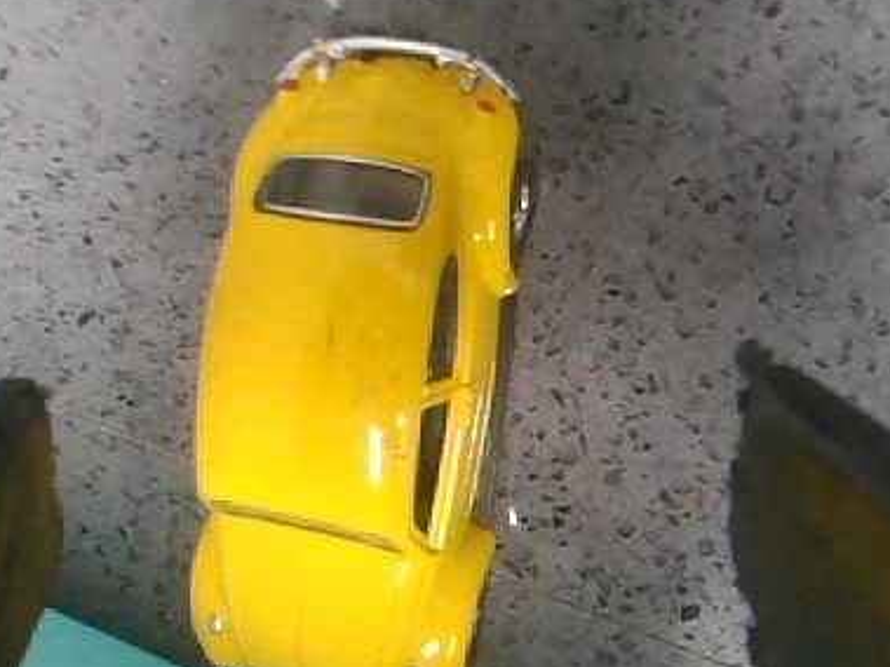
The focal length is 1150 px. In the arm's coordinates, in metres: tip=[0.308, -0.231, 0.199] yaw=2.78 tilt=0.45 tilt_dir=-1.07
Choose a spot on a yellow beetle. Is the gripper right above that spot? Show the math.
Yellow beetle: pixel (365, 290)
Going straight down, the gripper lands at: (495, 399)
Offset right in the picture ≈ -0.015 m
Offset up in the picture ≈ 0.017 m
Picture right, in the arm's axes = (cos(yaw), sin(yaw)) = (cos(2.78), sin(2.78)) = (-0.935, 0.354)
Picture up, in the arm's axes = (-sin(yaw), cos(yaw)) = (-0.354, -0.935)
Move = offset right × picture right + offset up × picture up = -0.015 × (-0.935, 0.354) + 0.017 × (-0.354, -0.935) = (0.008, -0.021) m
Target = tip + move = (0.308, -0.231) + (0.008, -0.021) = (0.316, -0.252) m
Length of the move = √(0.008² + (-0.021)²) = 0.022 m
Lined up (within 0.02 m)? 0.022 ≥ 0.02, so no
